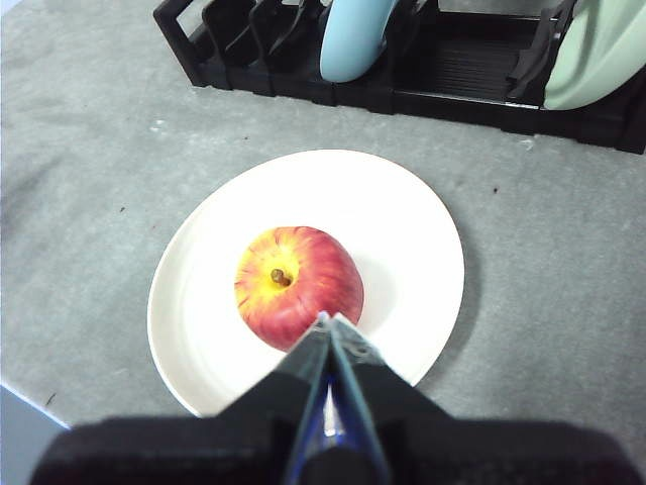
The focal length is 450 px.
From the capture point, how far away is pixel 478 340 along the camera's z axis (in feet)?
0.857

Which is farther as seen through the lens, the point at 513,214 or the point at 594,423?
the point at 513,214

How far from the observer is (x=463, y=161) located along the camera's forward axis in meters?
0.334

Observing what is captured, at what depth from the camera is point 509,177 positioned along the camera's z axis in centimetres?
31.7

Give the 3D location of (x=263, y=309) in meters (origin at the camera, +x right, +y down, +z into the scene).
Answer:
(-0.034, 0.035, 0.230)

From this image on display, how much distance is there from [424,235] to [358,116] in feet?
0.481

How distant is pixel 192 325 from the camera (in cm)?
29.8

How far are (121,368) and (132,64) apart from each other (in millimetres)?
368

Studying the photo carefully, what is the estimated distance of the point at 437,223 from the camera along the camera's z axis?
0.283 m

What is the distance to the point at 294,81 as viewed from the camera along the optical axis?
40.3 cm

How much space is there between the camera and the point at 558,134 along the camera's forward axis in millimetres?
323

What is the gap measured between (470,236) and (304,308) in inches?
5.29

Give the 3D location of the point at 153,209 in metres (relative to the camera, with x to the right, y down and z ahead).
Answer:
(-0.148, -0.026, 0.381)

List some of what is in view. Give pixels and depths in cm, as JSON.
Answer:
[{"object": "apple", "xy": [295, 286], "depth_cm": 23.0}, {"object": "yellow plate", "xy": [404, 232], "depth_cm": 29.8}]

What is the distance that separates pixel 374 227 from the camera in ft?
1.025

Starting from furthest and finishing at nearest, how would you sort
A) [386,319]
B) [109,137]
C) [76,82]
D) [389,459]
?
[76,82] > [109,137] > [386,319] > [389,459]

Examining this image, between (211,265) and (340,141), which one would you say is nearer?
(211,265)

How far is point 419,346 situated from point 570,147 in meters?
0.184
